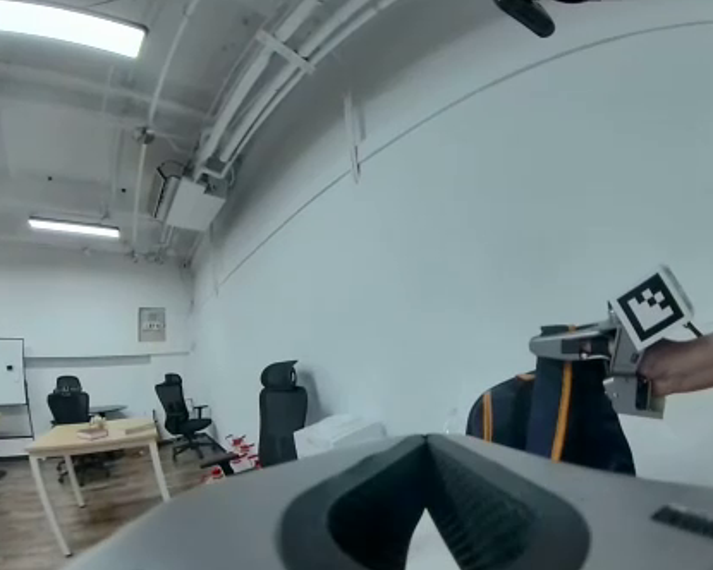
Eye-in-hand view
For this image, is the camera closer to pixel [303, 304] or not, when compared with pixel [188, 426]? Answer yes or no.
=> yes
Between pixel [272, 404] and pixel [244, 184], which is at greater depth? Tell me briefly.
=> Pixel [244, 184] is the farther one.
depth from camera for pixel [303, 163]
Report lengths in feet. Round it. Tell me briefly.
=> Approximately 6 ft.
